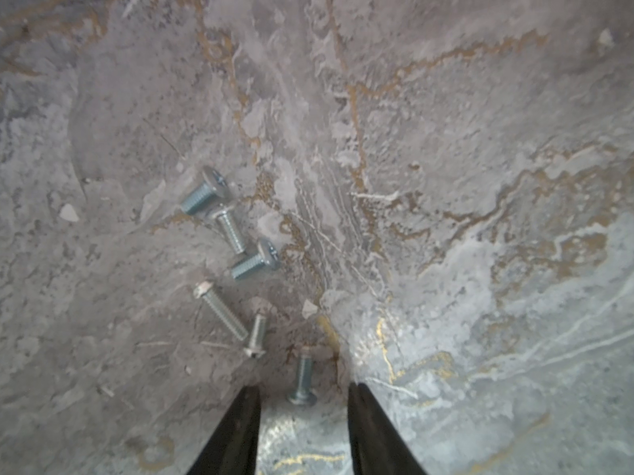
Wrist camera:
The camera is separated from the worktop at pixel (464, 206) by 9.8 cm.
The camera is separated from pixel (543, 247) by 10.3 cm.
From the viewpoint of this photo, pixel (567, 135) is 10.1 cm away.
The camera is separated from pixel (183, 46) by 8.2 cm.
